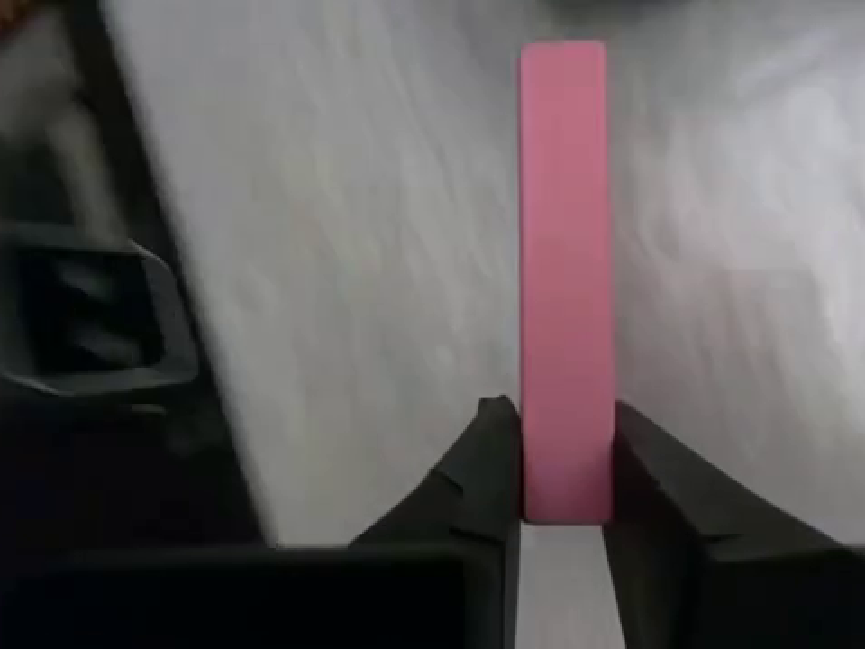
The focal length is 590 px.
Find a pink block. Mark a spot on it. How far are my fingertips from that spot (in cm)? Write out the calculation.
Where the fingertips would meet: at (559, 424), depth ≈ 10.9 cm
Pink block: at (568, 327), depth ≈ 8.9 cm
Forward = object depth - fingertip depth = 8.9 - 10.9 = -2.0 cm
Right of the fingertips ≈ 0.0 cm
Down from the fingertips ≈ -1.8 cm
Straight-line distance = √(forward² + right² + down²) = √((-2.0)² + 0.0² + (-1.8)²) = 2.7 cm
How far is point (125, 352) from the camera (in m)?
0.154
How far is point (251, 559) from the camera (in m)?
0.035
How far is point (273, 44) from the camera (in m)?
0.172
